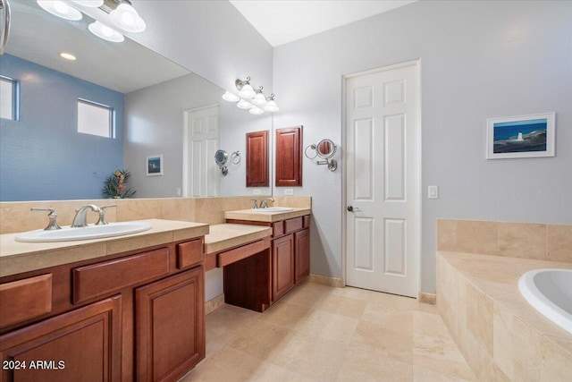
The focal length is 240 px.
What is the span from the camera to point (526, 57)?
198 cm

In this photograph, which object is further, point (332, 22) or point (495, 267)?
point (332, 22)

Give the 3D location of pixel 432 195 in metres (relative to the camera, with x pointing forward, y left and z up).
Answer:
(2.30, -1.42, -0.04)

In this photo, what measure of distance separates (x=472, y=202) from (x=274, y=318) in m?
2.06

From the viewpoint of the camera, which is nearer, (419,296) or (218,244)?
(218,244)

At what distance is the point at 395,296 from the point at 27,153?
121 inches

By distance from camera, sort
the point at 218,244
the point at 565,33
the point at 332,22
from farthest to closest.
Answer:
the point at 332,22 → the point at 565,33 → the point at 218,244

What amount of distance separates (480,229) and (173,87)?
2.90 meters

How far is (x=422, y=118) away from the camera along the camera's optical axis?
7.68 feet

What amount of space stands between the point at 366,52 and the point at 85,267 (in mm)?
3005

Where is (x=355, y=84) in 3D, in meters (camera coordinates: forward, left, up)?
(2.74, -0.80, 1.23)

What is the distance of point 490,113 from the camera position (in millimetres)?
2094

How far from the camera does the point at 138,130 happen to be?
1665mm

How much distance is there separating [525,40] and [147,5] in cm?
301

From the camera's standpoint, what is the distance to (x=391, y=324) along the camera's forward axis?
197 cm

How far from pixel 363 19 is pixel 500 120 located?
173 cm

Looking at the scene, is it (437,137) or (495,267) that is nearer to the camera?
(495,267)

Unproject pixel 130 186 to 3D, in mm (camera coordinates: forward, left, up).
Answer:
(1598, 1044, 30)

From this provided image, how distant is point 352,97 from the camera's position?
9.04 feet

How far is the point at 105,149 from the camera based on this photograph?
1.49 meters

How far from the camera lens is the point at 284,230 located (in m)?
2.38

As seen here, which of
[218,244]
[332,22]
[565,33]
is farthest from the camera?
[332,22]

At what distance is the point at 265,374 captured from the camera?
1.43 m
